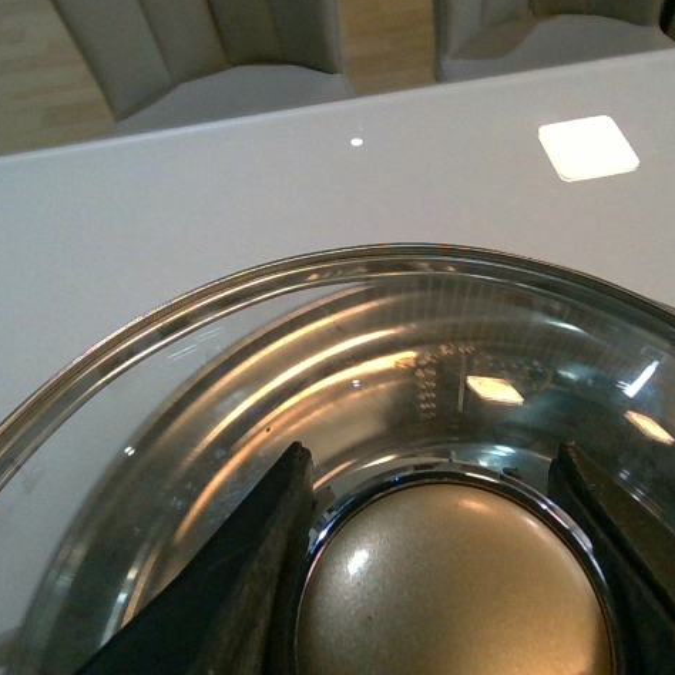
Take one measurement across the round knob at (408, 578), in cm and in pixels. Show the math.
Actual size ~ 3.8 cm
Opposite edges: (309, 578), (588, 578)
Size in the image = 588 - 309 = 279 px
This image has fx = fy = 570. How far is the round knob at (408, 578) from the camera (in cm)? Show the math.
Depth = focal length * actual size / size in the image = 570 * 3.8 / 279 = 7.8 cm
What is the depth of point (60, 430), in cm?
15.6
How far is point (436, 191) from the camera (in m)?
0.440
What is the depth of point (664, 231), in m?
0.398
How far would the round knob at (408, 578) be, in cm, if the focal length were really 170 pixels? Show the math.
Depth = focal length * actual size / size in the image = 170 * 3.8 / 279 = 2.3 cm
